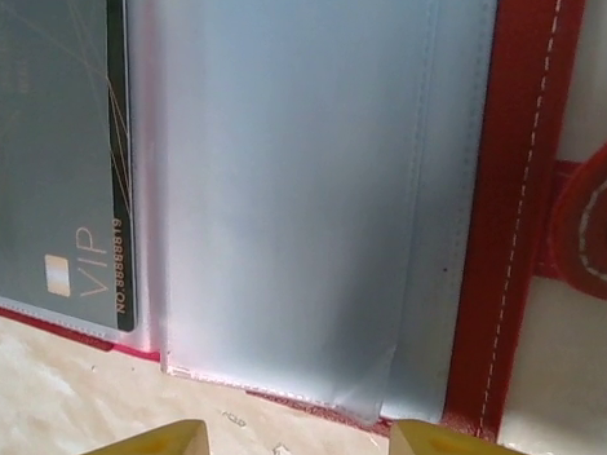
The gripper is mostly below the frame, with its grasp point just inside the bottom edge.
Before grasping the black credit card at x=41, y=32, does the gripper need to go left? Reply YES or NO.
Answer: YES
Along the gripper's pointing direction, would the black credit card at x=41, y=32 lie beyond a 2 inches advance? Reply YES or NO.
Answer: YES
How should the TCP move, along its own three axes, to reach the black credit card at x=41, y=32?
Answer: 2.5 inches left, 2.6 inches up, 2.8 inches forward
